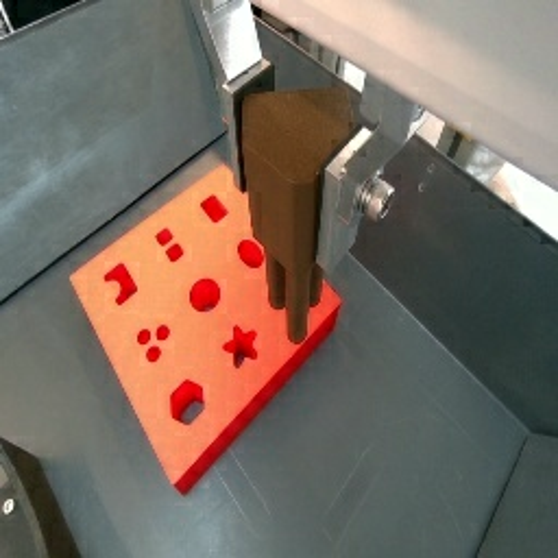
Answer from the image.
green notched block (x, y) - Can't see any green notched block.
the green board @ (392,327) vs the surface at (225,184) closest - Not in the image.
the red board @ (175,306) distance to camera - 15.2 inches.
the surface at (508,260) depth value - 13.3 inches.
